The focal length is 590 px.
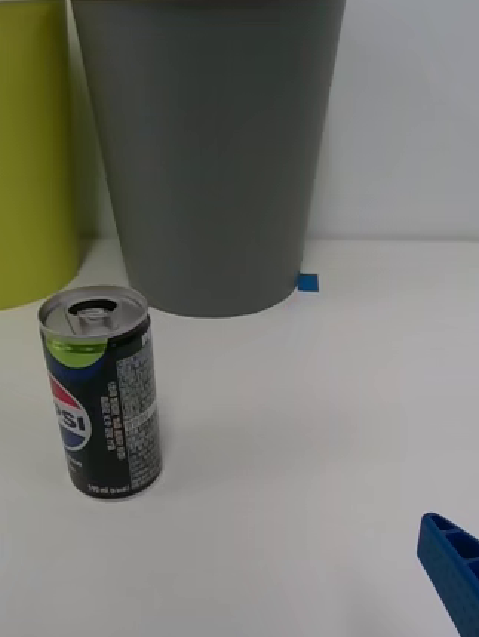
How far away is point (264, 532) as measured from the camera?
0.280m

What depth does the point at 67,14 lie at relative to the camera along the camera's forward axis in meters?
0.451

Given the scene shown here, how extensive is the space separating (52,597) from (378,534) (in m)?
0.157

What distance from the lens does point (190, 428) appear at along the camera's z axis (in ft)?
1.149

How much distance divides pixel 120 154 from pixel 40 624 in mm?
316

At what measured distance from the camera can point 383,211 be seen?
617 millimetres

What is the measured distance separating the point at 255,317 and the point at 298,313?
36mm

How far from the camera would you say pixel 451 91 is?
0.562m

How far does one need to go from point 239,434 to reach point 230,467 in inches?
1.15

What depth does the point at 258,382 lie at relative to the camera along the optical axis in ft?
1.299

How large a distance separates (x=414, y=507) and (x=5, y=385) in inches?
10.66

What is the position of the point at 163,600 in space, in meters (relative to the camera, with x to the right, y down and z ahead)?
(-0.033, 0.124, 0.244)

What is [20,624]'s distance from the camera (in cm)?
23.1

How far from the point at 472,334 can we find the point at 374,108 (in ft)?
0.797

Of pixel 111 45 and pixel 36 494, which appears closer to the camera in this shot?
pixel 36 494

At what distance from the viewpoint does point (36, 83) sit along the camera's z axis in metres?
0.429

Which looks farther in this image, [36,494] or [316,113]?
[316,113]

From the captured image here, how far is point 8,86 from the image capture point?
411 mm

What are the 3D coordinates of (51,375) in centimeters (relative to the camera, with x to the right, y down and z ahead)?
(-8.8, 2.7, 26.7)

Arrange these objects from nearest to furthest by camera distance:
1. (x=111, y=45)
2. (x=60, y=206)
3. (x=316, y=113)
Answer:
1. (x=111, y=45)
2. (x=316, y=113)
3. (x=60, y=206)

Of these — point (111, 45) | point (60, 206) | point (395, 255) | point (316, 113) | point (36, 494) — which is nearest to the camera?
point (36, 494)

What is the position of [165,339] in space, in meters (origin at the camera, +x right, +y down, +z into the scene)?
(-0.057, 0.017, 0.447)

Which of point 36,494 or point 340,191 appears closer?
point 36,494
